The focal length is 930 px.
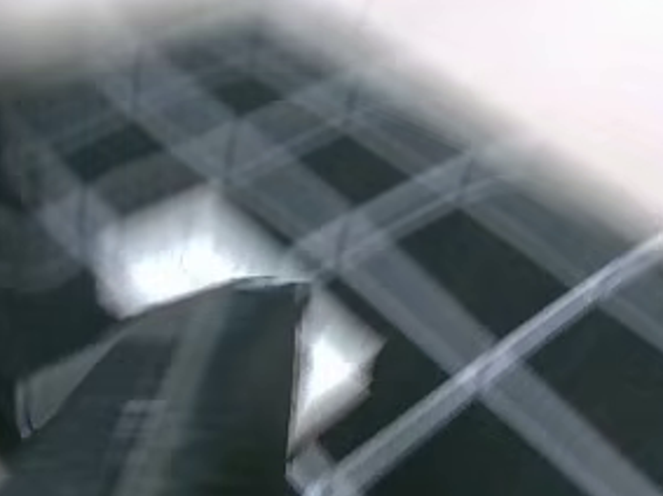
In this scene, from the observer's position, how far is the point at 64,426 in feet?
0.23

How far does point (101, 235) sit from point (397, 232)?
0.194ft

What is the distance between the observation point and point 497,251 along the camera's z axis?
0.18m

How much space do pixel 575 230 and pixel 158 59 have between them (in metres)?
0.11

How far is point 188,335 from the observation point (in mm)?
80

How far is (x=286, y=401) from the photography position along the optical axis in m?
0.09

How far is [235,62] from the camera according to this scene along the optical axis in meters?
0.23

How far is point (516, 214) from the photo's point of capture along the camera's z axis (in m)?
0.19

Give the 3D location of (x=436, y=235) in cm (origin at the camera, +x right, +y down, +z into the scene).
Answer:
(2.2, -0.3, 18.8)

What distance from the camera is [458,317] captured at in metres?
0.17

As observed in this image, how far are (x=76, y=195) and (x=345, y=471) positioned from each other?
3.44 inches

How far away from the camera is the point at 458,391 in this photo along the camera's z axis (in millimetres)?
162

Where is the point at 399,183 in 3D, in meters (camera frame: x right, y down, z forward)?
(0.015, -0.014, 0.199)

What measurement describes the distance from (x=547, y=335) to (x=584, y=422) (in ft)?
0.06

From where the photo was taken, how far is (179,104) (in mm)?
222

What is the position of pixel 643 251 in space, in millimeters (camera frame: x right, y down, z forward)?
(63, 1, 180)

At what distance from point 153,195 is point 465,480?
0.09 metres
